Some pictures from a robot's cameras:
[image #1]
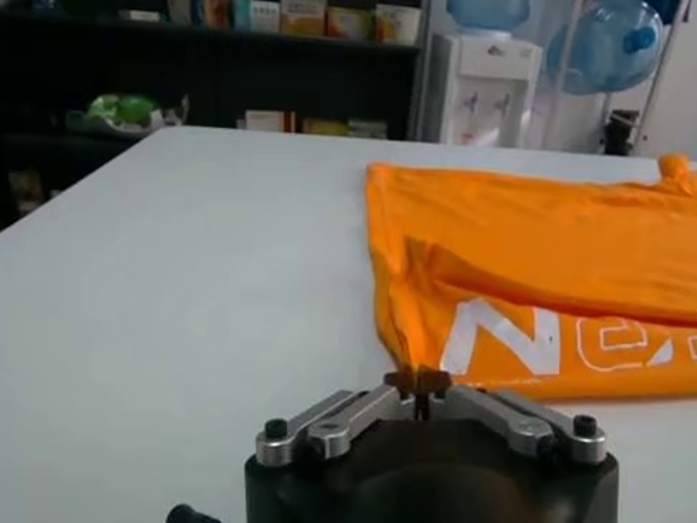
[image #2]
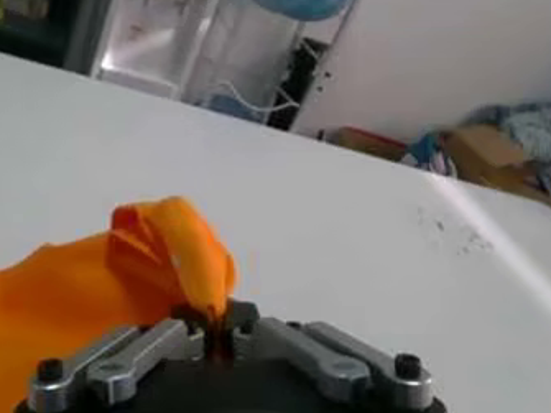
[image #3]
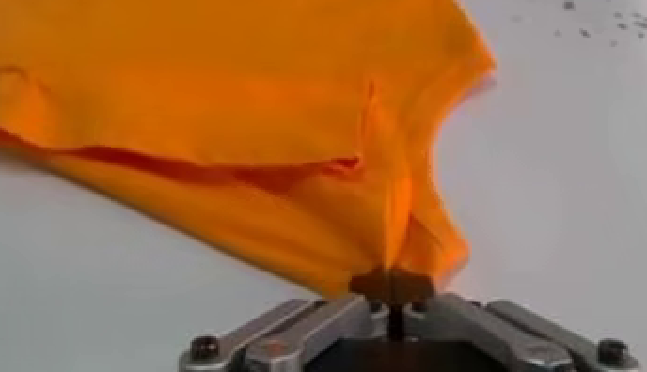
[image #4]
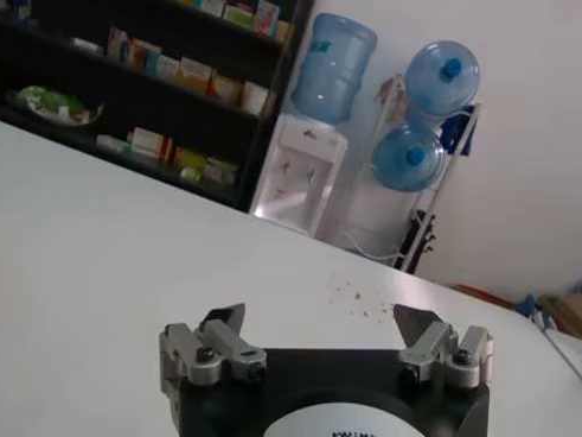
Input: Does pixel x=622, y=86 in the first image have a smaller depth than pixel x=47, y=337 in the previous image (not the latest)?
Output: No
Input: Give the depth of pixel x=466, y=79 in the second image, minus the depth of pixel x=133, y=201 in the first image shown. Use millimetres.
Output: 2028 mm
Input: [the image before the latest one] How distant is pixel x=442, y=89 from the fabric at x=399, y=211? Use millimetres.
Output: 103 mm
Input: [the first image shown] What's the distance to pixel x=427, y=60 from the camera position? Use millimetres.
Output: 1592 mm
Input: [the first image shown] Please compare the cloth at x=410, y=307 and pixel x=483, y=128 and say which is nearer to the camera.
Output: The cloth at x=410, y=307
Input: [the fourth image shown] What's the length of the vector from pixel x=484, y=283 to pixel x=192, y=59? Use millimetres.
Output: 1851 mm
